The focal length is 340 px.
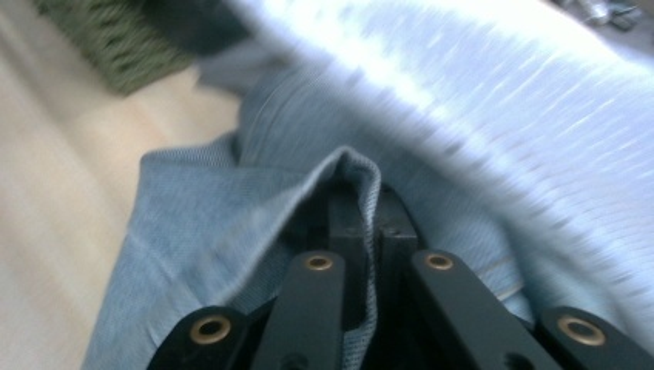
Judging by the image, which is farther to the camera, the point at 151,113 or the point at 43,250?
the point at 151,113

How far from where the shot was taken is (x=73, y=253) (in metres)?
0.160

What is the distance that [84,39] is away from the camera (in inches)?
7.15

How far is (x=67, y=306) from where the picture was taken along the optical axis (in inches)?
5.92

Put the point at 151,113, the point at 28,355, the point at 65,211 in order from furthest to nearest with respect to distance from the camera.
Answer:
1. the point at 151,113
2. the point at 65,211
3. the point at 28,355

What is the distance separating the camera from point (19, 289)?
151 millimetres

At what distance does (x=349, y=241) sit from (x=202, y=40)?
0.060 metres

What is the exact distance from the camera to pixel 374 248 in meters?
0.081

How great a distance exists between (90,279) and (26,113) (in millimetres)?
110

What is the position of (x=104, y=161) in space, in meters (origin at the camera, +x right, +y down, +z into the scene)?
(-0.123, -0.014, 0.184)

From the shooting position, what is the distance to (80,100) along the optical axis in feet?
0.652

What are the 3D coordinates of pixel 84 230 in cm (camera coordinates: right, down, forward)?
(-12.0, 2.2, 16.6)

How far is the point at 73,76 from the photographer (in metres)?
0.206

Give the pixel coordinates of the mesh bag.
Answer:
(495, 93)

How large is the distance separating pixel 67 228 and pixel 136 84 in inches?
3.70

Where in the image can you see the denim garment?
[233,208]

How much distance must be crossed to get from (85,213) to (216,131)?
81 mm

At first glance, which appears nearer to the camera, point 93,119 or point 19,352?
point 19,352

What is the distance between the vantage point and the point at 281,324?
53 mm
